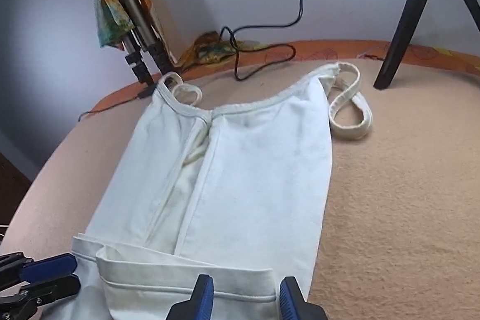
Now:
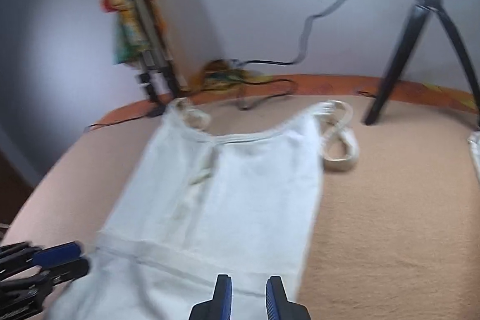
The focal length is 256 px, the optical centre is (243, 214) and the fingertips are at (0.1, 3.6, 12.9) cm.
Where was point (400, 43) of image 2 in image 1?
[411, 1]
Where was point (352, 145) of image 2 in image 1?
[365, 111]
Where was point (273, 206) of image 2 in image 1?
[278, 184]
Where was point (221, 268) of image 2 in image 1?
[220, 260]
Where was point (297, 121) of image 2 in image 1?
[300, 87]
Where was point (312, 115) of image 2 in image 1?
[317, 78]
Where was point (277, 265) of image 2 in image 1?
[286, 254]
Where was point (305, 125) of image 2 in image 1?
[309, 89]
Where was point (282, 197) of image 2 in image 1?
[287, 173]
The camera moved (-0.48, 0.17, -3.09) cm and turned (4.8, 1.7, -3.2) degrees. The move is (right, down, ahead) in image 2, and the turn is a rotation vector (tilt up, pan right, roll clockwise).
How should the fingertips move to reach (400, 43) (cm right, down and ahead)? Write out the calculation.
Match in image 1: (411, 1)
Lens distortion: too large to triangulate
Depth by eye ≈ 17.3 cm
Right of the camera ≈ 15.5 cm
Down from the camera ≈ -16.9 cm
Offset = (right, down, depth) − fingertips = (15.5, -16.9, 17.3) − (0.1, 3.6, 12.9) = (15.4, -20.5, 4.4) cm
Would the fingertips close on that exact spot? no
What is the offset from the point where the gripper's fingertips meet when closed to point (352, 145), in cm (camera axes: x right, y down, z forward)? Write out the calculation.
Match in image 1: (365, 111)
Lens distortion: too large to triangulate
Depth by eye ≈ 21.4 cm
Right of the camera ≈ 10.1 cm
Down from the camera ≈ -6.3 cm
Offset = (right, down, depth) − fingertips = (10.1, -6.3, 21.4) − (0.1, 3.6, 12.9) = (10.0, -9.9, 8.5) cm
Would the fingertips close on that exact spot? no
